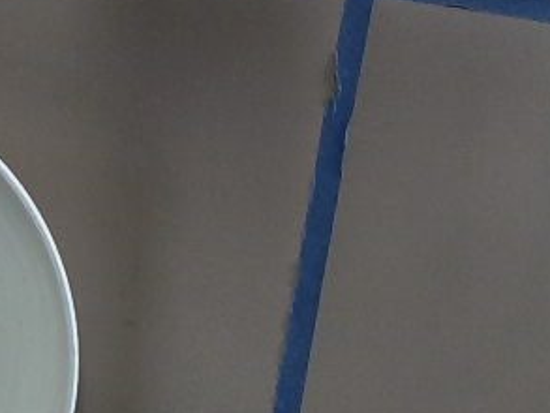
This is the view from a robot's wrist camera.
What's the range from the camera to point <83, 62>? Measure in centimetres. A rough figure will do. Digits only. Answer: 31
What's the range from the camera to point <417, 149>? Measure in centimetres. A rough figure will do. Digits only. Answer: 32
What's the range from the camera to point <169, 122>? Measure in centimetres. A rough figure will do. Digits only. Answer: 32
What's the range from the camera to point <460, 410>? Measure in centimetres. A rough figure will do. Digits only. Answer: 33
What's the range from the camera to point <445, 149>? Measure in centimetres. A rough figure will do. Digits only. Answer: 32
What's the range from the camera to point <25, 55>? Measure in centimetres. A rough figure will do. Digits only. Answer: 31
